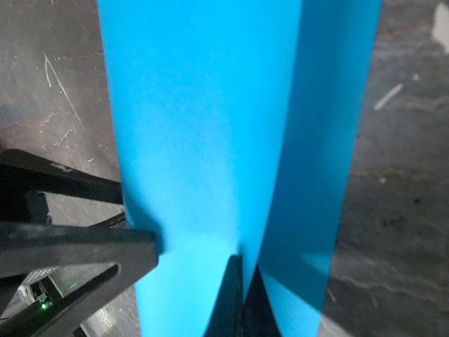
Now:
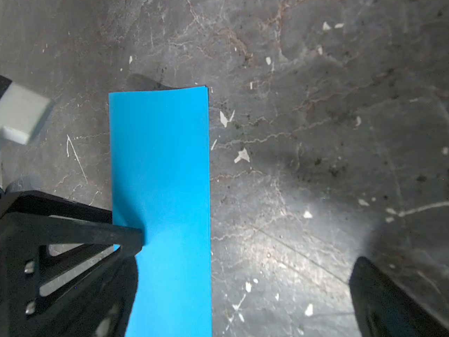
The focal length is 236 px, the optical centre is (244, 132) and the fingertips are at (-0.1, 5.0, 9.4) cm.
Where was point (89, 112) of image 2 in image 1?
[73, 15]
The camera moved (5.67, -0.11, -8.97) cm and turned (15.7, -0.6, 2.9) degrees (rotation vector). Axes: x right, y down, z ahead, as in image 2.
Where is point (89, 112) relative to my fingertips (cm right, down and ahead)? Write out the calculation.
Same point in image 1: (73, 15)
Lens distortion: small, but non-square pixels can throw off triangulation
Depth by eye ≈ 24.5 cm
Right of the camera ≈ -16.1 cm
Down from the camera ≈ -1.9 cm
Offset = (right, down, depth) - fingertips = (-16.1, -1.9, 24.5) - (-0.1, 5.0, 9.4) = (-16.0, -6.9, 15.1) cm
Between the fingers? no
